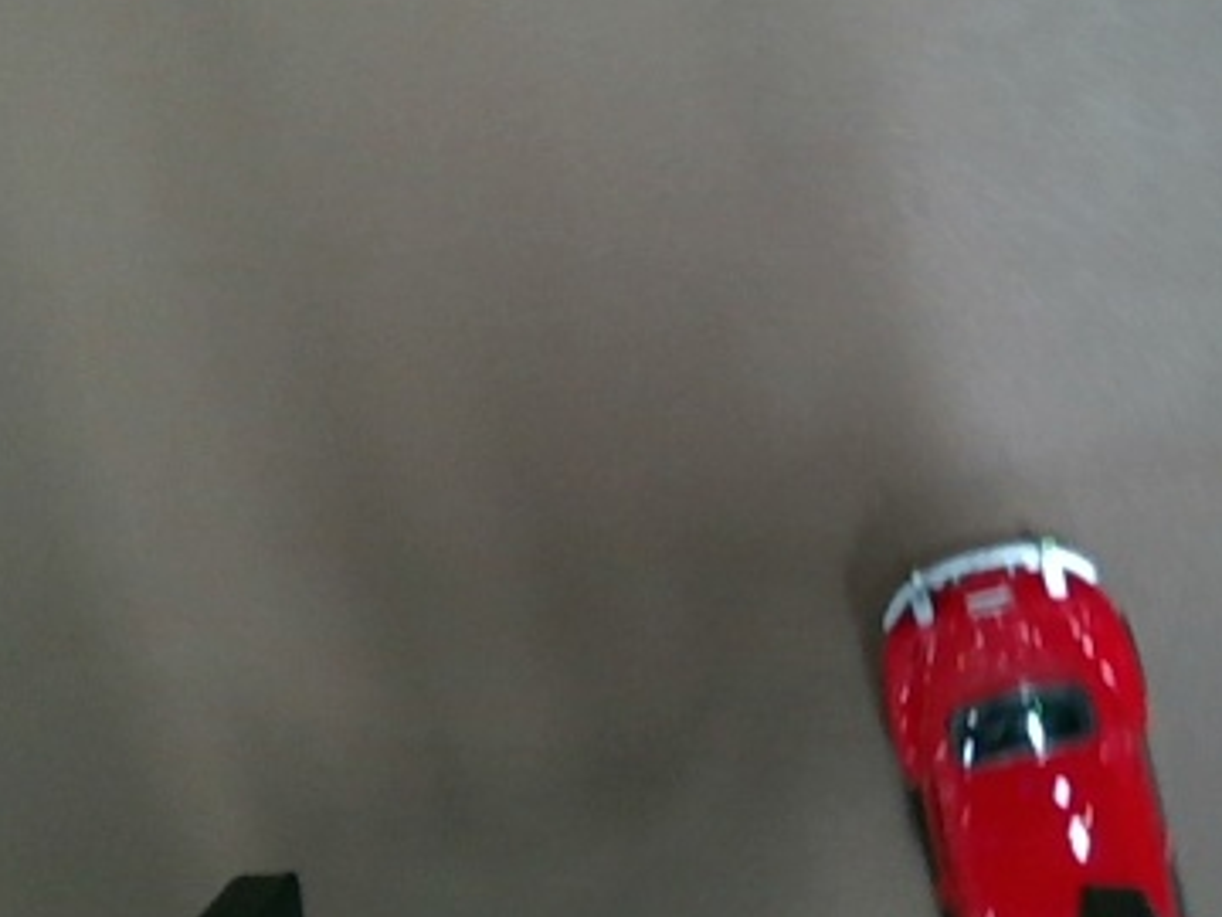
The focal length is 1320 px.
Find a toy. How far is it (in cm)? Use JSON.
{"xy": [1020, 697], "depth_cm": 21.8}
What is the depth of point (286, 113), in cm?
24.5
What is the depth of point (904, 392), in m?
0.245
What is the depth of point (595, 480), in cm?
25.1
